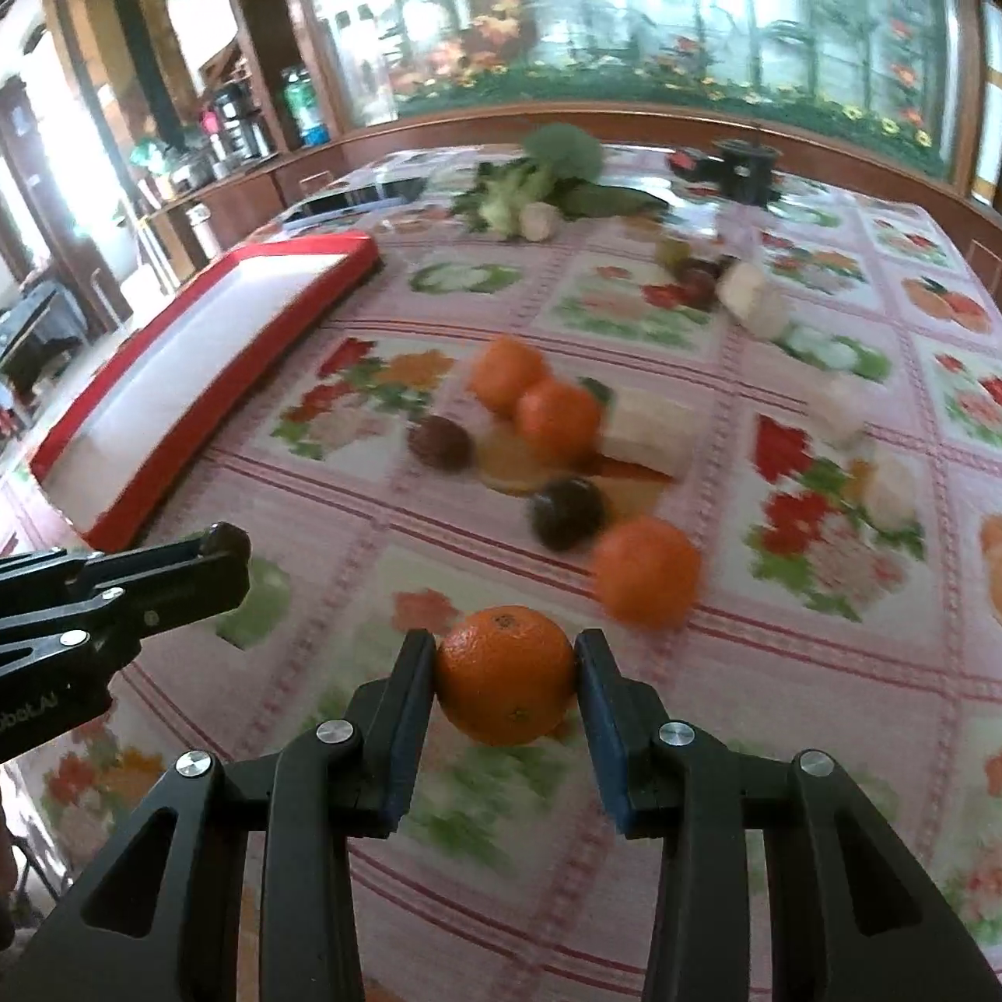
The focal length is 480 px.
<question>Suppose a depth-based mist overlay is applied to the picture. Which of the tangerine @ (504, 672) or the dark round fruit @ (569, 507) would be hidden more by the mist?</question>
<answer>the dark round fruit</answer>
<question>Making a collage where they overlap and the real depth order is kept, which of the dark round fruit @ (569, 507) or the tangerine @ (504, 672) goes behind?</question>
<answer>the dark round fruit</answer>
